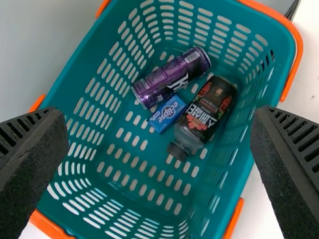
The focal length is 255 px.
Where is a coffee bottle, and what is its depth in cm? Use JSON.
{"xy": [206, 112], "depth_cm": 43.5}
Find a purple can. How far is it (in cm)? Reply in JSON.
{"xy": [171, 77], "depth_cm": 46.5}
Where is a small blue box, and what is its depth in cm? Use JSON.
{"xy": [167, 112], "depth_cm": 48.0}
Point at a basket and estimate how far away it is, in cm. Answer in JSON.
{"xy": [85, 59], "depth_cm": 34.0}
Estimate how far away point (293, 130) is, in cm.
9.6
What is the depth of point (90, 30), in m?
0.334
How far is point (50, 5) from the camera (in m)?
0.372
